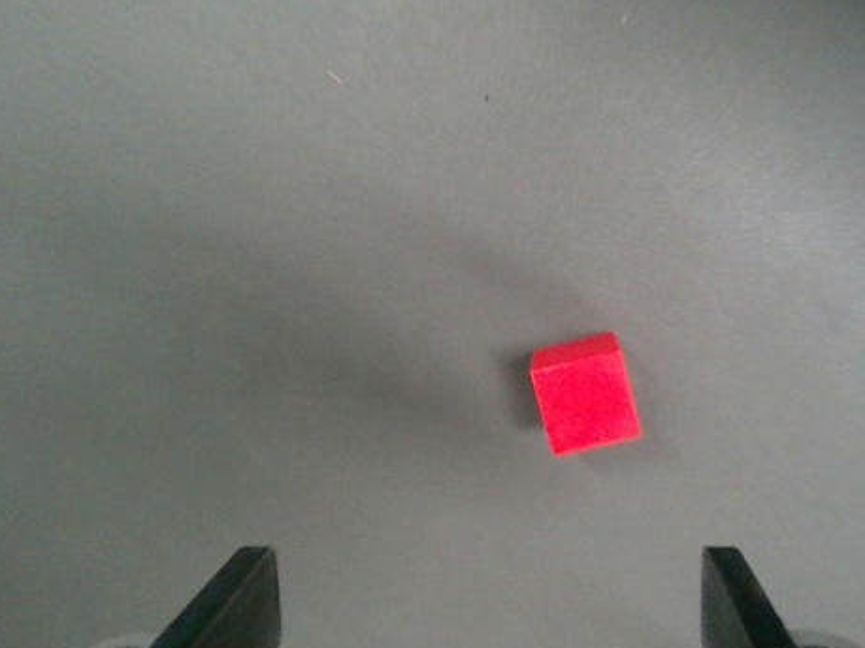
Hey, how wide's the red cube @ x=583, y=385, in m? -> 0.035
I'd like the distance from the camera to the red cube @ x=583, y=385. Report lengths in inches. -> 10.9
